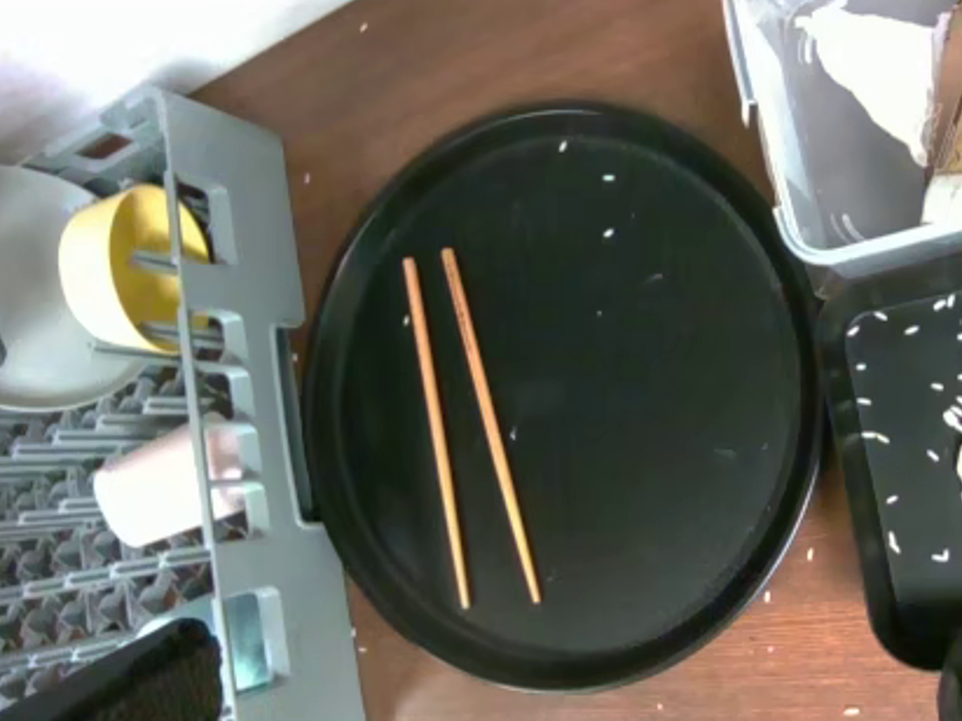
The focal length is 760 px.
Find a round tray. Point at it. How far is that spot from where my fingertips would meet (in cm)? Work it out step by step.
Where the fingertips would meet: at (574, 663), depth: about 9.5 cm
Round tray: at (633, 279), depth: about 46.1 cm
Ahead = object depth - fingertip depth = 46.1 - 9.5 = 36.6 cm
Right of the fingertips: about 3.5 cm
Down from the fingertips: about -9.8 cm
Total distance = sqrt(ahead^2 + right^2 + down^2) = sqrt(36.6^2 + 3.5^2 + (-9.8)^2) = 38.1 cm
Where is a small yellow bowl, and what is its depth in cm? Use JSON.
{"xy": [122, 296], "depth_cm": 49.8}
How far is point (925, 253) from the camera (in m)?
0.36
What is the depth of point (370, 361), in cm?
54.5
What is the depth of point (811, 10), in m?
0.41
